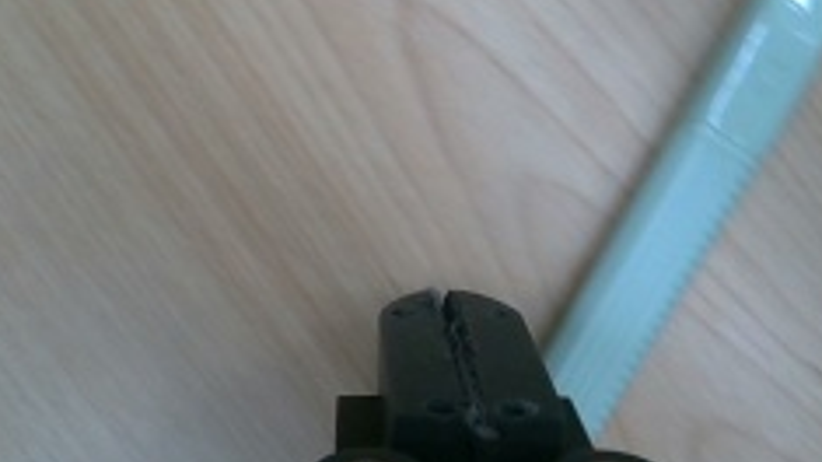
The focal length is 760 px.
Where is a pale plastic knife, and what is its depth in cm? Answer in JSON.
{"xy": [708, 124], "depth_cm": 12.7}
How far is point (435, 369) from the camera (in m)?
0.09
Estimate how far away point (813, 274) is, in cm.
13.4
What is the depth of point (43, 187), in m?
0.14
